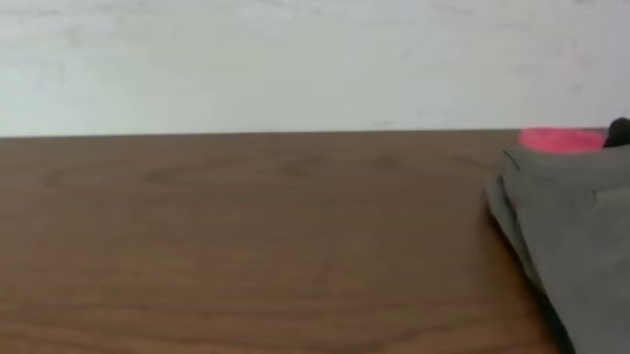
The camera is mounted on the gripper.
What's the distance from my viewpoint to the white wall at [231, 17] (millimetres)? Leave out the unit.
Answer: 545
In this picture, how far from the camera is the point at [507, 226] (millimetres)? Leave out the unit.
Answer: 448
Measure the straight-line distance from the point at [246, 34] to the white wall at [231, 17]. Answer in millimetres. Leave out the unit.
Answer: 22
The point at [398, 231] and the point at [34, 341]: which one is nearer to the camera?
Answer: point at [34, 341]
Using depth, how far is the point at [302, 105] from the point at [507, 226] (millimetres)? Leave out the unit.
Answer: 242
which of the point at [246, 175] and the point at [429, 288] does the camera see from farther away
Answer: point at [246, 175]
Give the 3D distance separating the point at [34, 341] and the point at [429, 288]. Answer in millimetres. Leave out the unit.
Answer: 264
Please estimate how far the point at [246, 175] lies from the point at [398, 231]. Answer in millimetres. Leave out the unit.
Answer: 157
